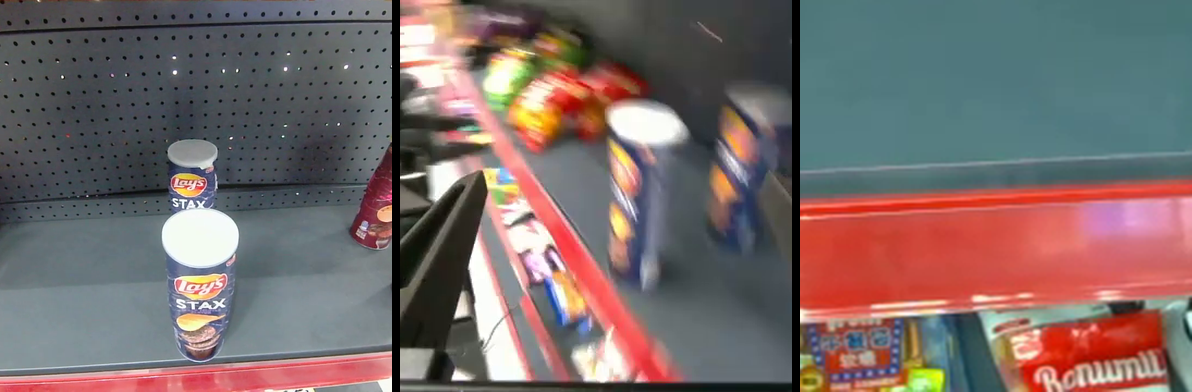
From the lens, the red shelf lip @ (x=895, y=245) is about twenty-four centimetres away.
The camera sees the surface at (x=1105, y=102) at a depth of twenty-eight centimetres.
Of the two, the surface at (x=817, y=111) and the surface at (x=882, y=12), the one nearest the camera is the surface at (x=817, y=111).
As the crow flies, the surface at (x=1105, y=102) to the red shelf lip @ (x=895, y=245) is nine centimetres.
